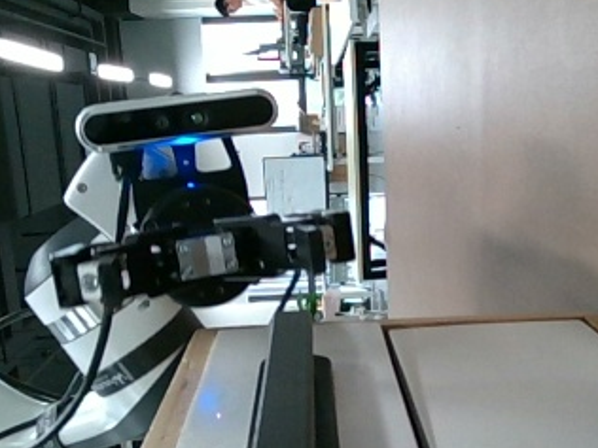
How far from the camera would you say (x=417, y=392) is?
0.27m

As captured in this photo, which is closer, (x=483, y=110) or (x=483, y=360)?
(x=483, y=360)

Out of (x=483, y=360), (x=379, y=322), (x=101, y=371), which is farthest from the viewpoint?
(x=101, y=371)

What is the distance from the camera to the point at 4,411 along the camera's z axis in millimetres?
536

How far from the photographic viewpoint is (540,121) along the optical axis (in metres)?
0.46

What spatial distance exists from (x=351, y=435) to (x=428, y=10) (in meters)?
0.69

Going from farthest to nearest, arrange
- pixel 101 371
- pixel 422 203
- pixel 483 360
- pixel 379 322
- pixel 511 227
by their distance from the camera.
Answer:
pixel 422 203, pixel 511 227, pixel 101 371, pixel 379 322, pixel 483 360

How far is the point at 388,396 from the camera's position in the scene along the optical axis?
262mm

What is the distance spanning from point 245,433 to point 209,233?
0.618ft

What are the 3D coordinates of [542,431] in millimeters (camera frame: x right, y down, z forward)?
(79, 68, 230)

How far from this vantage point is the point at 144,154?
1.412ft

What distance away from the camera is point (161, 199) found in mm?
425

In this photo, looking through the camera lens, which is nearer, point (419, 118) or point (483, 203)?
point (483, 203)

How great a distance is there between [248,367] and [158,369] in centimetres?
20.0

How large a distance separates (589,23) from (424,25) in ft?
1.66

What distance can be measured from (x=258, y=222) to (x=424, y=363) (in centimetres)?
14.5

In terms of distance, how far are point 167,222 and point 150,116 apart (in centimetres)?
5.9

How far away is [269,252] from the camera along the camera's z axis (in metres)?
0.41

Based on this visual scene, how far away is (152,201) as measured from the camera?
42.9 centimetres

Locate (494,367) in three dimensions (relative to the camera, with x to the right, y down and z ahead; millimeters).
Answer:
(79, 58, 288)

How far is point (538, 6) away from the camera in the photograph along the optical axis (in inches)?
17.98

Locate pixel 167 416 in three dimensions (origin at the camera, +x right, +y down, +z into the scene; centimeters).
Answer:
(-4.7, 6.9, 26.1)
